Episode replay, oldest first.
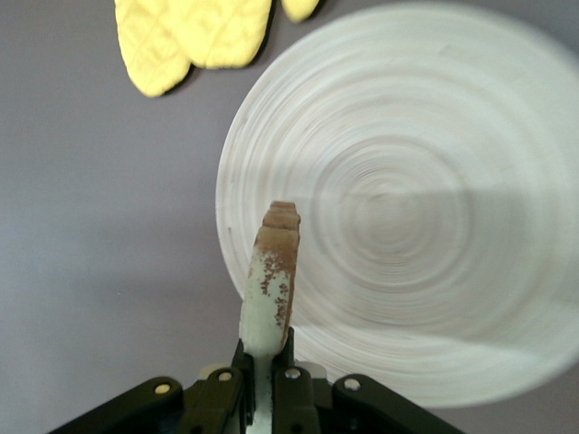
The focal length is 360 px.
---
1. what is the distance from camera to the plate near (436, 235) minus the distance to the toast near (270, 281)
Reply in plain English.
The camera's distance to the plate near (436, 235) is greater than its distance to the toast near (270, 281) by 6.1 inches.
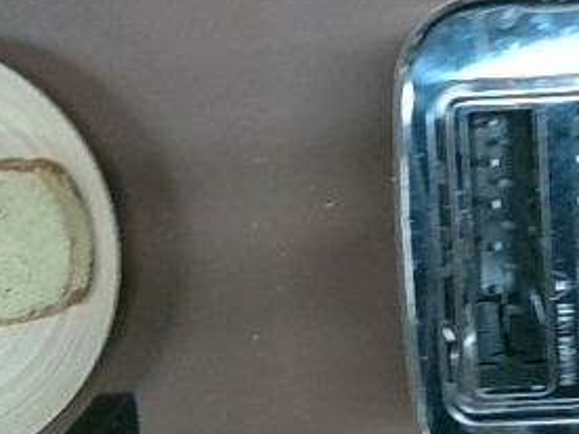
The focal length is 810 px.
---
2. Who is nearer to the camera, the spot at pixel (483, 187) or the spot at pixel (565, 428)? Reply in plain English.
From the camera's viewpoint, the closer of the spot at pixel (483, 187) and the spot at pixel (565, 428) is the spot at pixel (565, 428).
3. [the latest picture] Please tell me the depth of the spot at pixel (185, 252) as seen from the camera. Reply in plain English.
Looking through the camera, the spot at pixel (185, 252) is about 23.8 inches away.
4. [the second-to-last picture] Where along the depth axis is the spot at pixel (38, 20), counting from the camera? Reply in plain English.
From the lens, the spot at pixel (38, 20) is about 17.9 inches away.
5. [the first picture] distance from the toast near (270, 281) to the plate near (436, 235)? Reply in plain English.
Measured in 3D, the distance from the toast near (270, 281) to the plate near (436, 235) is 7.8 inches.
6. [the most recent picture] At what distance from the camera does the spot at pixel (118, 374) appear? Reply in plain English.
Seen from the camera, the spot at pixel (118, 374) lies at a depth of 25.0 inches.
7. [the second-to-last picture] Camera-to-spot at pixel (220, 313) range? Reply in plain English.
The spot at pixel (220, 313) appears at a camera distance of 16.5 inches.
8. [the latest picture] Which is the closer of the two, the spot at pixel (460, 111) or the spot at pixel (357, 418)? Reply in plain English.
In the depth comparison of the spot at pixel (460, 111) and the spot at pixel (357, 418), the closer one is the spot at pixel (460, 111).
